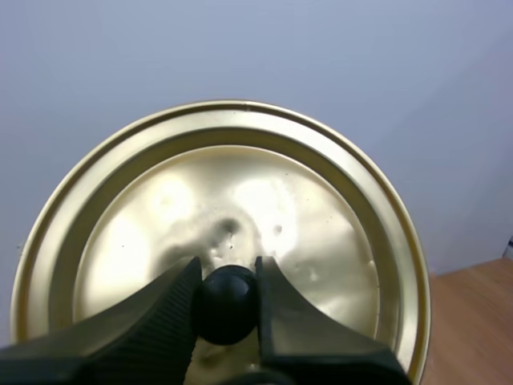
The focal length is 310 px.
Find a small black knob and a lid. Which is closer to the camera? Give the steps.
Small black knob: at (225, 301), depth ≈ 11.5 cm
Lid: at (227, 182), depth ≈ 15.9 cm
Comparison: 11.5 < 15.9
Answer: small black knob
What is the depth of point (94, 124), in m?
0.339
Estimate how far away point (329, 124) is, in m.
0.430
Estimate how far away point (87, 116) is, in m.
0.333
